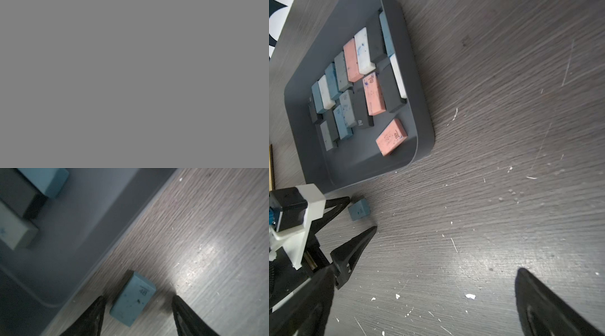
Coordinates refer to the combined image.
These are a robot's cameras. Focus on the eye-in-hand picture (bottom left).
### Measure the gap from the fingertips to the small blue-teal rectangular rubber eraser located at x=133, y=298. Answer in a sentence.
The gap between the jaw tips and the small blue-teal rectangular rubber eraser located at x=133, y=298 is about 0.015 m.

